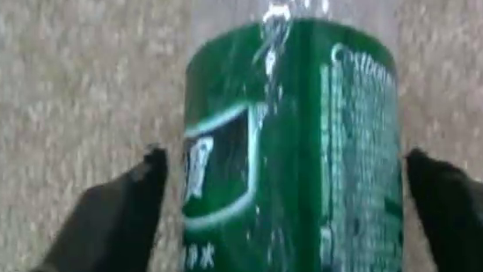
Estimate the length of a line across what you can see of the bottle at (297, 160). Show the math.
Physical size ≈ 5.5 cm
Edge pixels: (183, 160), (399, 160)
Size in the image = 399 − 183 = 216 px
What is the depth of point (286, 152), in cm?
9.6
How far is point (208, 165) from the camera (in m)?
0.104
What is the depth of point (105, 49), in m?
0.159
